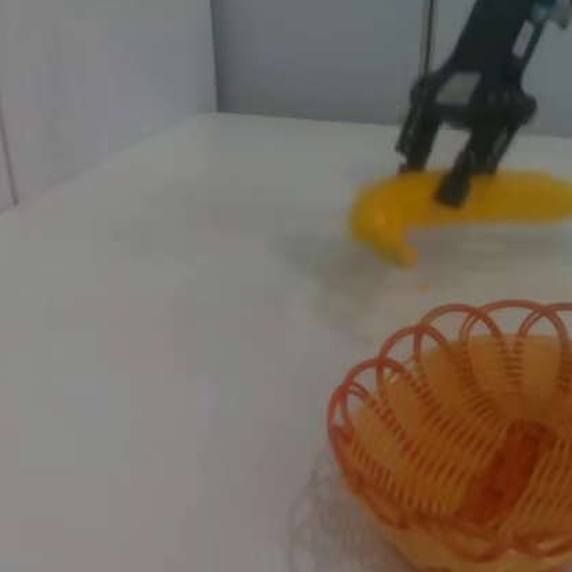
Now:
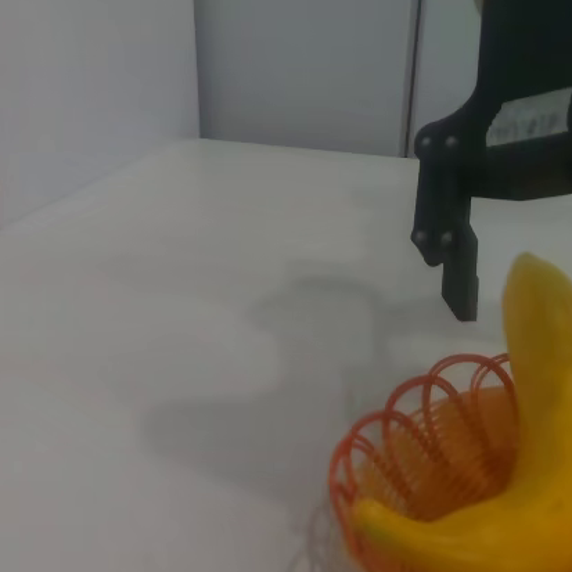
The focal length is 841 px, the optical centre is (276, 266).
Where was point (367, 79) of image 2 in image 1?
[377, 48]
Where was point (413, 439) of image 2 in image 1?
[406, 384]
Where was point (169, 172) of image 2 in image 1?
[184, 146]
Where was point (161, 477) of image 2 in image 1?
[171, 426]
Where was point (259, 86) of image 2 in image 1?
[271, 59]
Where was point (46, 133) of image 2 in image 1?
[61, 111]
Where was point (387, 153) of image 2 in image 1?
[398, 120]
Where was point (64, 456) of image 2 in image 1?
[80, 409]
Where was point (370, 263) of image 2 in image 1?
hidden
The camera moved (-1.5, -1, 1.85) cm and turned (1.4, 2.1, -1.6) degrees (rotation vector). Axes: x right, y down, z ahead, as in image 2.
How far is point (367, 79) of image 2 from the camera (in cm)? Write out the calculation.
Same point in image 1: (377, 48)
Lens distortion: small
With the camera's turn undone = (377, 48) rotated by (-1.4, -2.1, 1.6) degrees = (351, 73)
Parallax in x = 351 - 367 = -16 px
Pixels from centre = 351 - 276 = 75 px
Depth = (focal length * move right - pixels from centre * move ahead) / parallax = (841 * (-1.5) - 75 * 1.85) / (-16) = (-1261.5 - 138.75) / (-16) = -1400.25 / (-16) = 87.5 cm
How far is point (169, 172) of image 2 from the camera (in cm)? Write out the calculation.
Same point in image 1: (184, 146)
Lens distortion: small
With the camera's turn undone = (184, 146) rotated by (-1.4, -2.1, 1.6) degrees = (156, 163)
Parallax in x = 156 - 169 = -13 px
Pixels from centre = 156 - 276 = -120 px
Depth = (focal length * move right - pixels from centre * move ahead) / parallax = (841 * (-1.5) - (-120) * 1.85) / (-13) = (-1261.5 - (-222)) / (-13) = -1039.5 / (-13) = 80.0 cm
